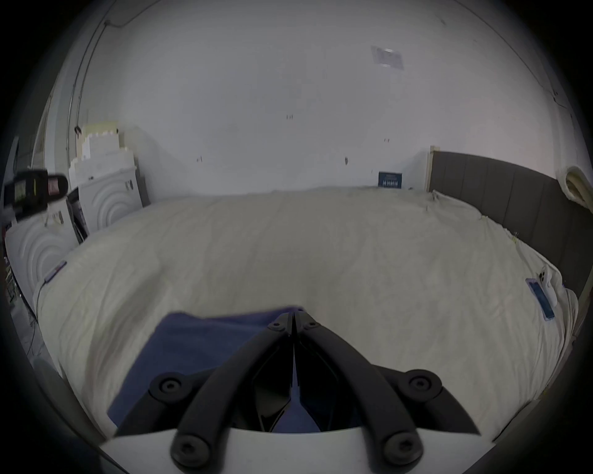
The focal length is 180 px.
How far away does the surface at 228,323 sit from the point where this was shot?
It's 22.2 cm away.
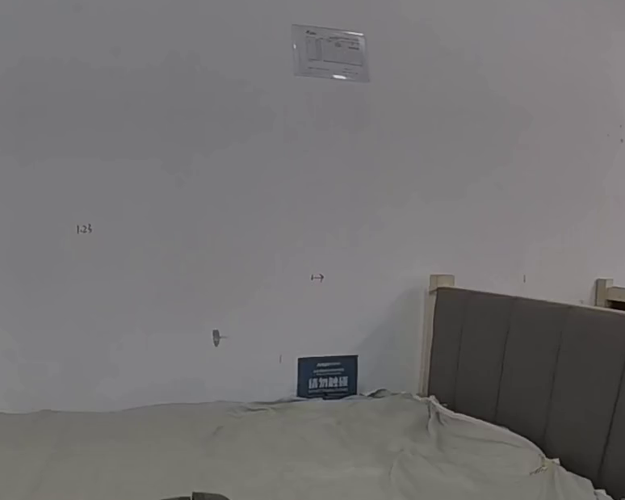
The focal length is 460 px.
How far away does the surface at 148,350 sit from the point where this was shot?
It's 109.8 cm away.
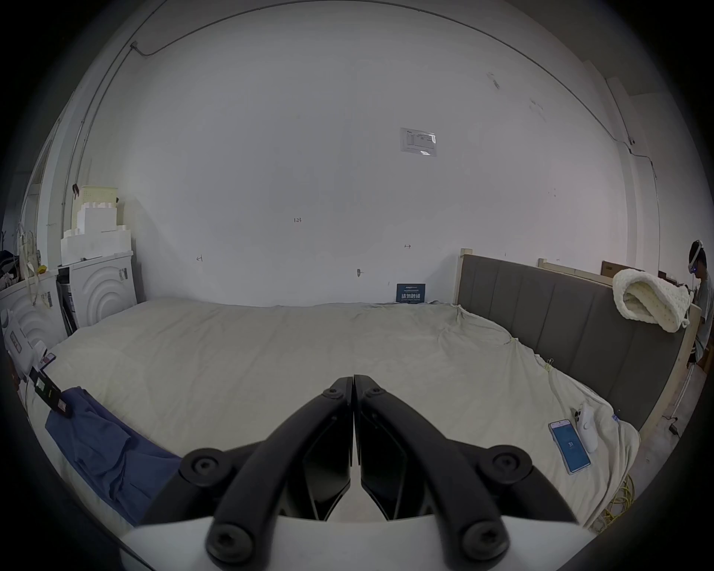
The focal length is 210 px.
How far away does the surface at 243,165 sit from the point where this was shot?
It's 97.5 cm away.
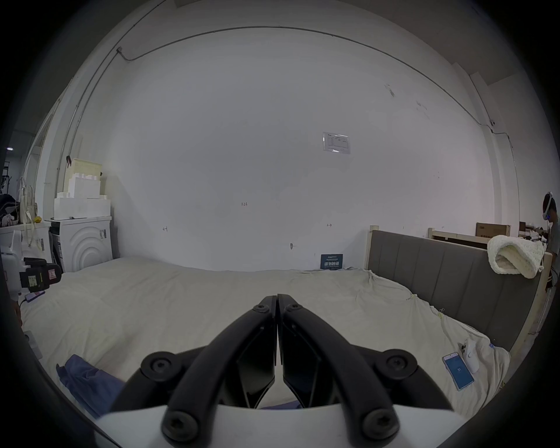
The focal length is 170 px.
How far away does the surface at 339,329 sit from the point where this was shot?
It's 47.8 cm away.
